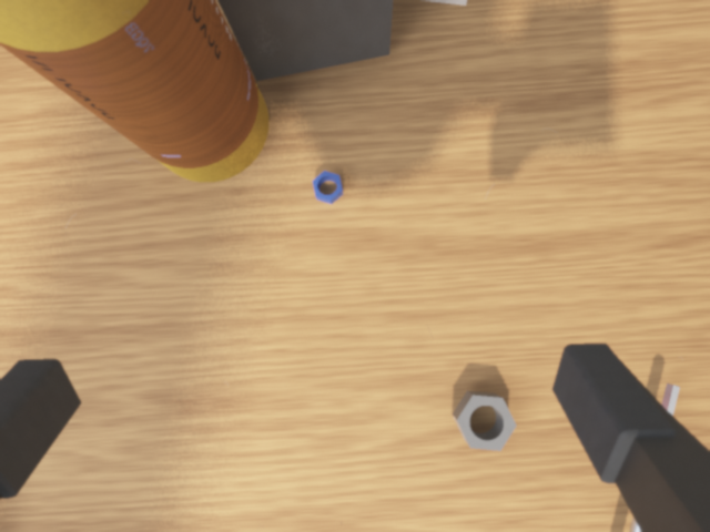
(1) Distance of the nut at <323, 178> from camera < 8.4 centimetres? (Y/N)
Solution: N
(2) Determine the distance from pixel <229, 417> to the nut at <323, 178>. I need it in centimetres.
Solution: 8.9 centimetres
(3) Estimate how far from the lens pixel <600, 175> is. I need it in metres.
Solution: 0.148 metres
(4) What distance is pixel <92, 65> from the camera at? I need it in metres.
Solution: 0.084 metres
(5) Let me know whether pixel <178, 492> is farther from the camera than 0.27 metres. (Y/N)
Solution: N
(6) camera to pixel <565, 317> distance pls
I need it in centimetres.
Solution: 14.2 centimetres
